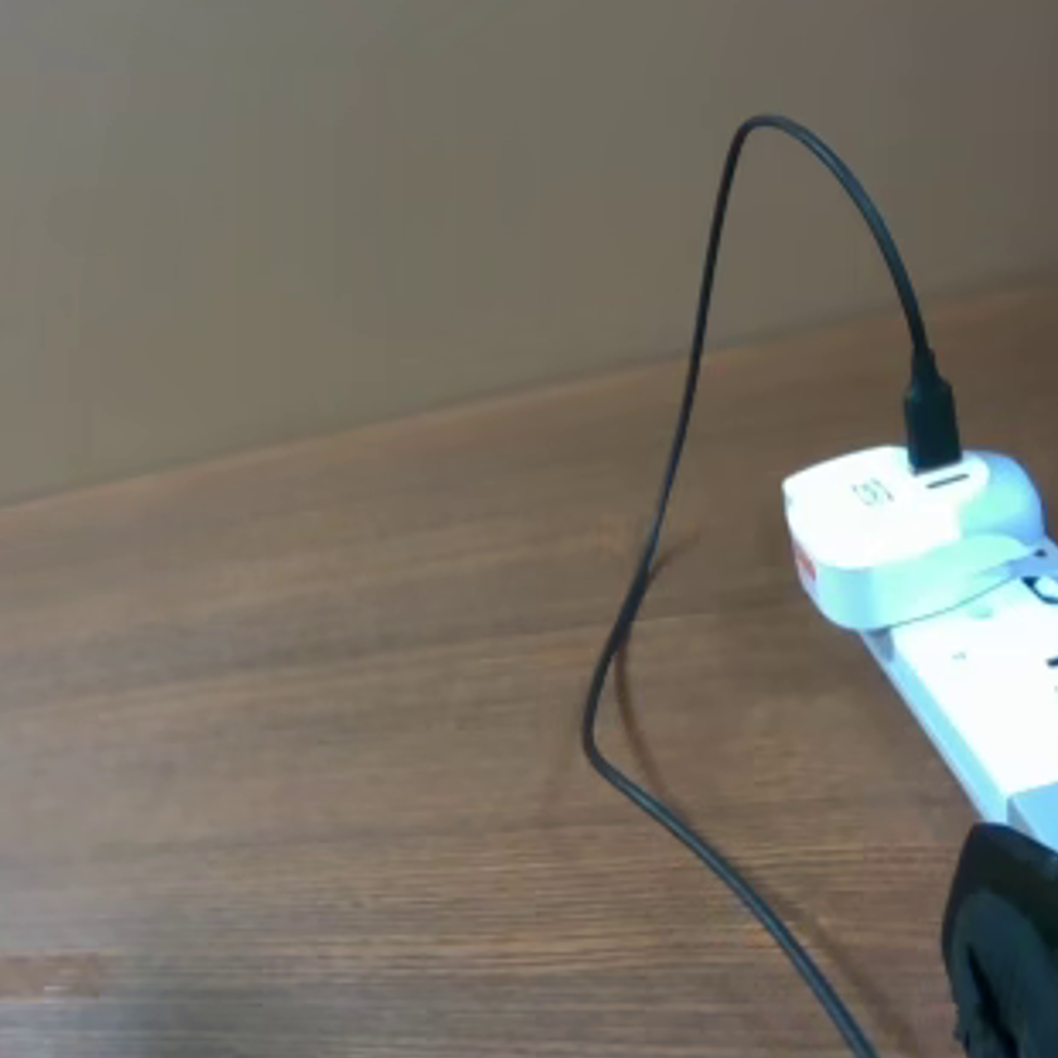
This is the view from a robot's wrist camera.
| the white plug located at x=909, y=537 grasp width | 0.07 meters. |
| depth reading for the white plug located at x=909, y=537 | 0.32 meters. |
